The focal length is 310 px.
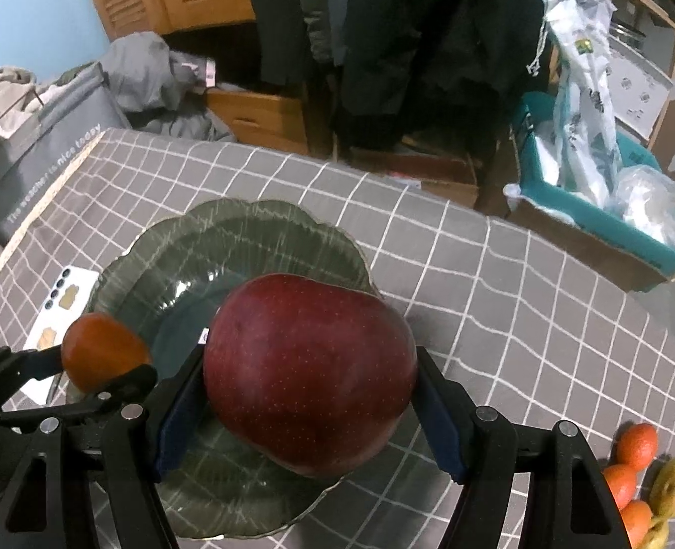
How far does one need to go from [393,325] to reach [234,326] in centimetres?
4.8

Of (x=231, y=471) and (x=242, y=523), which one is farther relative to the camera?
(x=231, y=471)

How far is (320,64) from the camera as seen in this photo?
440mm

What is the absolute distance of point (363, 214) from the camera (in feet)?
0.84

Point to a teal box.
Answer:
(604, 207)

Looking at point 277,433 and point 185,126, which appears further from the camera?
point 185,126

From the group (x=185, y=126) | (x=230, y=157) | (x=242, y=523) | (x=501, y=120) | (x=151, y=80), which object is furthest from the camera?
(x=185, y=126)

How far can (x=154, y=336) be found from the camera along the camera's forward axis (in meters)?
0.23

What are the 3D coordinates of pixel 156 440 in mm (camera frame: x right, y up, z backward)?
(-43, -41, -58)

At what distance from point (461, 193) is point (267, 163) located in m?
0.42

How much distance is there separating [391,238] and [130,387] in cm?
21.2

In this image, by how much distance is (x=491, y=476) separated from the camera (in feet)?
0.16

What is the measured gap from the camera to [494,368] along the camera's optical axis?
0.18 m

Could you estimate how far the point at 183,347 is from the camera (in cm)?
22.2

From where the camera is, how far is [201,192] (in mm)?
295

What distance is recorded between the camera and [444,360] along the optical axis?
0.617 feet

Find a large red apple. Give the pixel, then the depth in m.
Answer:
[310,380], 0.077 m

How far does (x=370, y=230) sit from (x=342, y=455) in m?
0.20

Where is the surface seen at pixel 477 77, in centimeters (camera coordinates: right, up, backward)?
(23.0, 30.8, -38.2)
